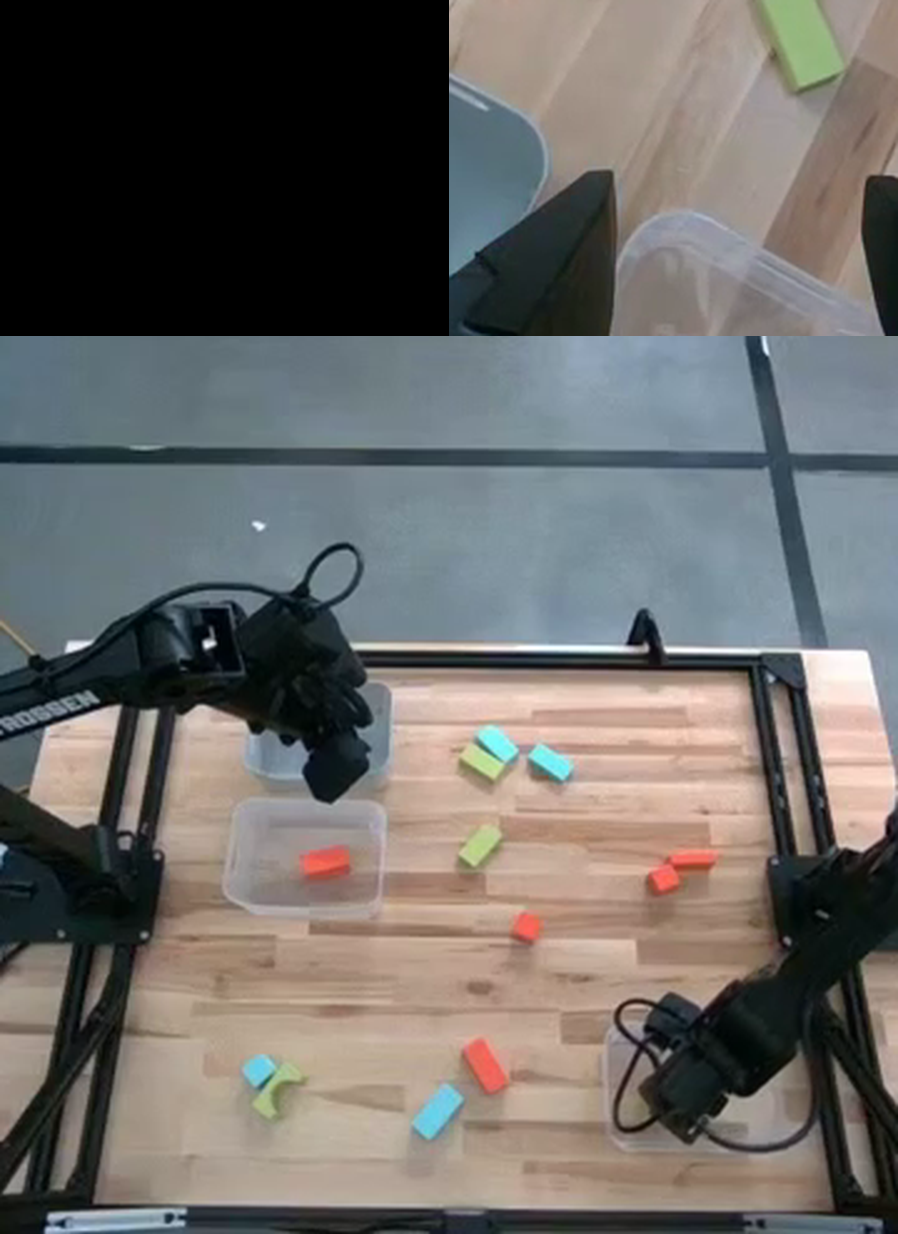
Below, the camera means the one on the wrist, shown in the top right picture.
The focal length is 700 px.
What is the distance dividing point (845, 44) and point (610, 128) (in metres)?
0.142

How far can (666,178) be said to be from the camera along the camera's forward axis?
37.9 cm

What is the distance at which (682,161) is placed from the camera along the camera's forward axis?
1.249 feet

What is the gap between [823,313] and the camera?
1.247ft

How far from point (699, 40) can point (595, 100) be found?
0.067 meters

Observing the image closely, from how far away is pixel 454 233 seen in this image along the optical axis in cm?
36.2

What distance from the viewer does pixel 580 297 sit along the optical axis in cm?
8.4

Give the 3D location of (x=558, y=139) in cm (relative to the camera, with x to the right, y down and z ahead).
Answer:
(-6.0, -1.6, 37.5)

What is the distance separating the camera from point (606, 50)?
38.2 cm

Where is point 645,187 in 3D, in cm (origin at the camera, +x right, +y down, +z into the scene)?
(-1.5, 0.9, 37.7)

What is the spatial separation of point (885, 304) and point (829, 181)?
11.65 inches

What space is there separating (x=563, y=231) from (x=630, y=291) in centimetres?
29.1

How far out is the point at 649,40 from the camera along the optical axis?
15.17 inches

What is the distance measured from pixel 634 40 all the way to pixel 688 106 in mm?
48

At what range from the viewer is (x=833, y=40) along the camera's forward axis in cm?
39.6

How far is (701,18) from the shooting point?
38.9 centimetres

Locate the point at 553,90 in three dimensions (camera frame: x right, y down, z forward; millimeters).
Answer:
(-64, -43, 377)
